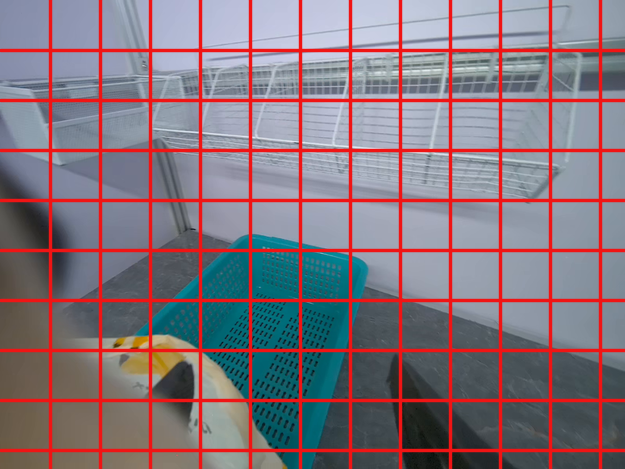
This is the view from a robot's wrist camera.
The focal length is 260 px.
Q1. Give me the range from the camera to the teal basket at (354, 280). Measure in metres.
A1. 0.461 m

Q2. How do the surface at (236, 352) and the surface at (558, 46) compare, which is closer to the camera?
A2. the surface at (558, 46)

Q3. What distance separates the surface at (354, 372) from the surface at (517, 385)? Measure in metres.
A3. 0.229 m

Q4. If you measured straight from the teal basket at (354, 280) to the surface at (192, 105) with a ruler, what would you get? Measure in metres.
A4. 0.504 m

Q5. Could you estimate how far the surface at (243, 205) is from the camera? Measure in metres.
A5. 0.665 m

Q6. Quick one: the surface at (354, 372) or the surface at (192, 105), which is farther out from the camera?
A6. the surface at (192, 105)

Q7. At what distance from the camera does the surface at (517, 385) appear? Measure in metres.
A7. 0.411 m

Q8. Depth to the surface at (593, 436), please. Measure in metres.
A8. 0.363 m

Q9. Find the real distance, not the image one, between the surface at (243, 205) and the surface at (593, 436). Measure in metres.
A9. 0.678 m

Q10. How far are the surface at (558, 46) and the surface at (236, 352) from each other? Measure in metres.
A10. 0.563 m

